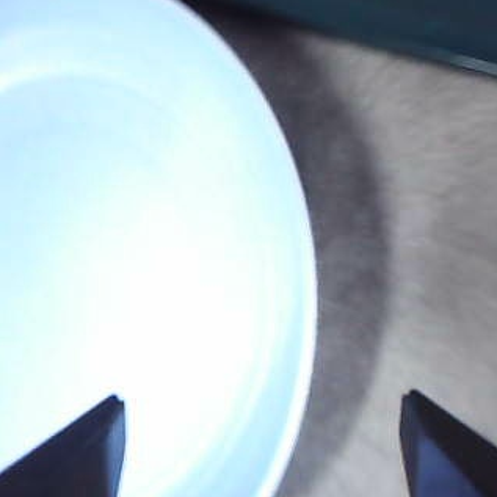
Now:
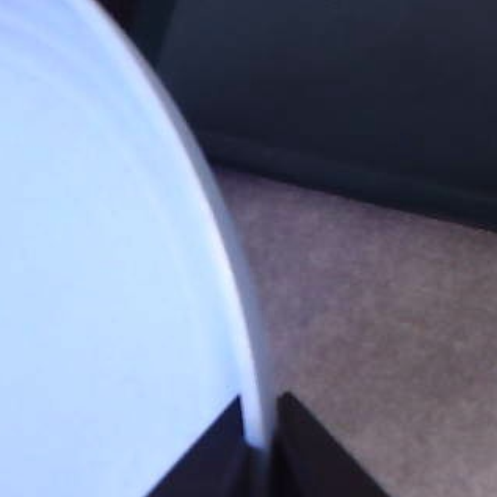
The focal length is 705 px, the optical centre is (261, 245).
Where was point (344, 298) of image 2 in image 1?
[379, 211]
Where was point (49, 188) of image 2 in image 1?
out of view
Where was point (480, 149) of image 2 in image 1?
out of view
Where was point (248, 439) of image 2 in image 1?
on the gripper
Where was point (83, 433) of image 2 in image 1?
out of view
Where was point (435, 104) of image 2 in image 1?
out of view
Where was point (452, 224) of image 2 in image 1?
out of view
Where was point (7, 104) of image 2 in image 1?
out of view
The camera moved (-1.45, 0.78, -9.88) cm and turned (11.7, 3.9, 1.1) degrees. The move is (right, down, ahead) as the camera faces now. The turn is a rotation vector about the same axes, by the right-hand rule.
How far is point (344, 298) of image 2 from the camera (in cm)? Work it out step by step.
Same point in image 1: (379, 211)
Lens distortion: small
Without the rotation = (379, 211) rotated by (-11.7, -3.9, -1.1) degrees = (332, 354)
Disparity in y = 354 - 298 = 56 px
Pixels from centre = 354 - 245 = 109 px
Depth = (focal length * move down - pixels from centre * move ahead) / disparity = (705 * 0.78 - 109 * (-9.88)) / 56 = (549.9 - (-1076.92)) / 56 = 1626.82 / 56 = 29.1 cm
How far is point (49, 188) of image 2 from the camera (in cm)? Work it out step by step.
Same point in image 1: out of view, so can't triangulate
Estimated depth: about 14.1 cm
